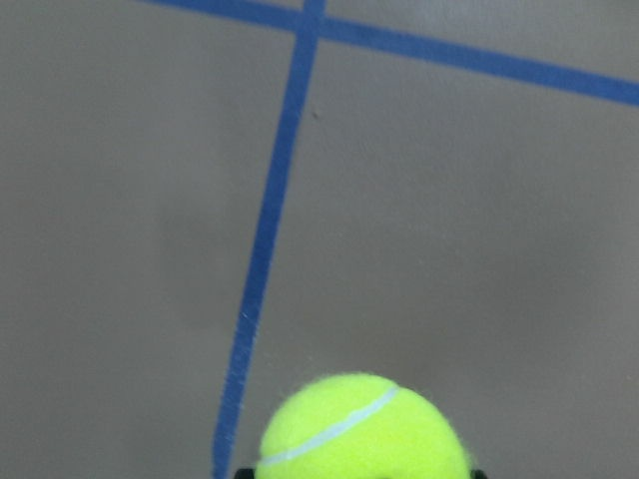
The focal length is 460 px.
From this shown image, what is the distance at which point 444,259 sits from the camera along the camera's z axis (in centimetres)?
21.5

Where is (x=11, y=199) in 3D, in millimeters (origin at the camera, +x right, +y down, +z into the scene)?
(-148, -19, 221)

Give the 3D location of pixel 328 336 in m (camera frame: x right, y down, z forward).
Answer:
(0.004, 0.047, 0.219)

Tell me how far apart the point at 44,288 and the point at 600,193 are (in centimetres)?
26.7

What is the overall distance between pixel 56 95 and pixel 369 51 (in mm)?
149

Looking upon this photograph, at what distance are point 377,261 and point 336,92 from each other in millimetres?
81

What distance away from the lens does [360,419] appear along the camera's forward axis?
12.9 cm

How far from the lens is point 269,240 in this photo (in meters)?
0.218

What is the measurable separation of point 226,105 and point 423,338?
0.471ft

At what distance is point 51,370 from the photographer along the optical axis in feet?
0.739

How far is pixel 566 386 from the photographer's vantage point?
217mm

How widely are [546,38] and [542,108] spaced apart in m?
0.031

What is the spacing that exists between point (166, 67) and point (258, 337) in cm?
13.4

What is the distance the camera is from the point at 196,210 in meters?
0.218

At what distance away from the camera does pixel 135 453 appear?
226mm

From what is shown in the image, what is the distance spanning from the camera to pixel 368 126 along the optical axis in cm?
21.3

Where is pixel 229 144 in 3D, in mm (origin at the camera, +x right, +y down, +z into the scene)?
(-42, -44, 216)

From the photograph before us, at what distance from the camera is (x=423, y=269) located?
0.709 feet
